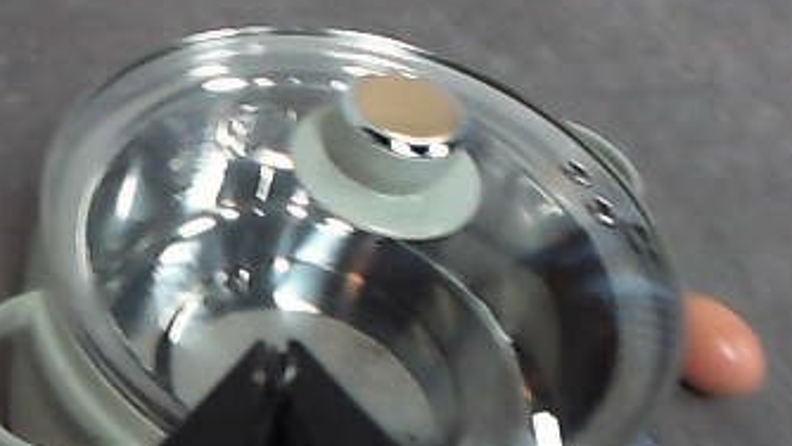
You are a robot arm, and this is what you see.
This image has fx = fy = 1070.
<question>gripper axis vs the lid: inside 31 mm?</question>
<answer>No.</answer>
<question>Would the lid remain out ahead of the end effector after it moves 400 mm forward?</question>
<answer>No.</answer>
